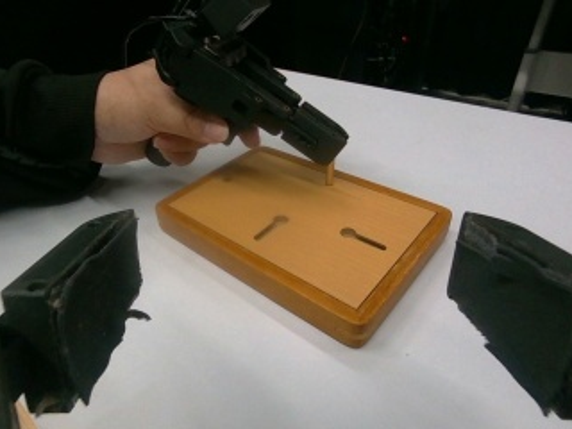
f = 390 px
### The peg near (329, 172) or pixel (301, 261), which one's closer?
Pixel (301, 261), by the look of it.

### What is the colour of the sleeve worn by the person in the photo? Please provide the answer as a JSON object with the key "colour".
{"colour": "black"}

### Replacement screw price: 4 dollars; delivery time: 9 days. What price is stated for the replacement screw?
The stated price of the replacement screw is 4 dollars.

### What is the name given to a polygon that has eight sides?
An octagon

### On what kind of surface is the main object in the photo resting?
A plain white tabletop

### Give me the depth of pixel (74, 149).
Roughly 289 millimetres.

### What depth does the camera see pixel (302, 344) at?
Its depth is about 207 millimetres.

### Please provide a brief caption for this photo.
Hand-held gripper above a wooden board

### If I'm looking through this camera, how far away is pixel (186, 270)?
Its depth is about 252 millimetres.

